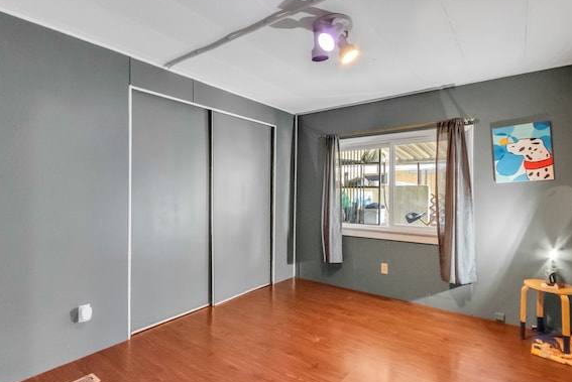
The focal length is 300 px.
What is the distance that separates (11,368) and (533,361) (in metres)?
3.59

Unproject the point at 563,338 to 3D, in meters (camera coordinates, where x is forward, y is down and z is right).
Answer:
(2.25, 1.13, 2.12)

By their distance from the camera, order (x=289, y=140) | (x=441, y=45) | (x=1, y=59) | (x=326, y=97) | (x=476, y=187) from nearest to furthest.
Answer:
(x=1, y=59), (x=441, y=45), (x=476, y=187), (x=326, y=97), (x=289, y=140)

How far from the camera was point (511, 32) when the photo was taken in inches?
82.2

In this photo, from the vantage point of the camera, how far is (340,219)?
3842 millimetres

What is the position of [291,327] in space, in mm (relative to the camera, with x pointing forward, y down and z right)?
(2756, 1270, 48)

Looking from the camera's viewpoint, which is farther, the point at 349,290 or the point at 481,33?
the point at 349,290

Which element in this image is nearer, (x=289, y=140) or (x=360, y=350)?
(x=360, y=350)

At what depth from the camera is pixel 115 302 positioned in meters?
2.41

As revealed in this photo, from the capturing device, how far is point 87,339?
2241mm

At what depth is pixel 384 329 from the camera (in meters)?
2.71

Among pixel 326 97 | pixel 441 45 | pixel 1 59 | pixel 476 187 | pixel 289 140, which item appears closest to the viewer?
pixel 1 59

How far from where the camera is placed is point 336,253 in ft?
12.5

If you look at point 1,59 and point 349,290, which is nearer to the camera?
point 1,59

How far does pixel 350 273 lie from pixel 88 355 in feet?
9.25

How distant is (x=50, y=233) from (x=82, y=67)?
4.03 ft

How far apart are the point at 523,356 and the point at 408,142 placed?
225cm

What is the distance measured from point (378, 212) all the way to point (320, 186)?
87 cm

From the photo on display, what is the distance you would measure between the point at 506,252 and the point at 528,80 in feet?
5.27

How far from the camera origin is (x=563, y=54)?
2.42m

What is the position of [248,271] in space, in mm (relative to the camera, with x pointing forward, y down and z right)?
(3715, 1010, -464)

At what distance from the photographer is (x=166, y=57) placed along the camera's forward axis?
2.59 meters

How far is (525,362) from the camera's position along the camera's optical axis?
2163 millimetres
